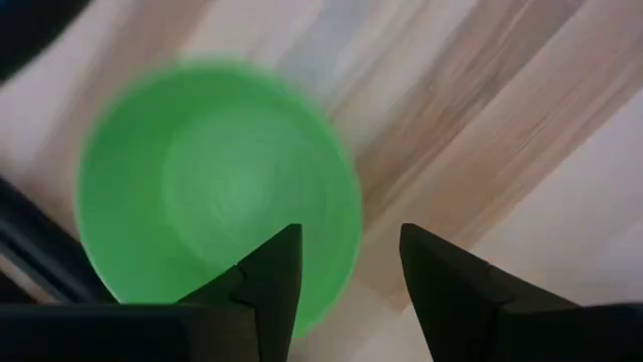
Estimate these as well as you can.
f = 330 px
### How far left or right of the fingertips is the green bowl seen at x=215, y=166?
2.5 inches to the left

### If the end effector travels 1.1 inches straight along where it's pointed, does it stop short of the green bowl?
yep

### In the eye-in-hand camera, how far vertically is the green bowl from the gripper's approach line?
0.3 inches up

